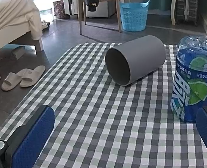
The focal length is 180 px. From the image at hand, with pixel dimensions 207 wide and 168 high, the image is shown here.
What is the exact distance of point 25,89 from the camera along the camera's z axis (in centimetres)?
122.1

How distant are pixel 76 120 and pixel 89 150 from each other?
0.200 ft

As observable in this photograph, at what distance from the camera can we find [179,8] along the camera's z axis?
6.670ft

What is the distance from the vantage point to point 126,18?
6.424ft

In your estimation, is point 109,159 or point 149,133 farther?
point 149,133

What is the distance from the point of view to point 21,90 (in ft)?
4.00

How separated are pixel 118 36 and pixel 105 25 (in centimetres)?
42.4

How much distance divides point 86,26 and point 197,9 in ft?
4.77

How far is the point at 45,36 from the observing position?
2125mm

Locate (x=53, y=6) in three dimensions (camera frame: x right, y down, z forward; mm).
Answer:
(-844, -1213, 2699)

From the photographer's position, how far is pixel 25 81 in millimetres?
1267

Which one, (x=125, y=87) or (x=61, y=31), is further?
(x=61, y=31)

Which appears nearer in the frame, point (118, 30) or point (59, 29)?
point (118, 30)

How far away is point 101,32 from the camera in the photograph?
207.6 centimetres

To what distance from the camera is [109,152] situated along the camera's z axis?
0.711 feet

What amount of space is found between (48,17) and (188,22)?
208.2 cm

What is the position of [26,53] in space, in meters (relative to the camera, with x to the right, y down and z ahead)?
(-0.792, -0.290, 1.743)
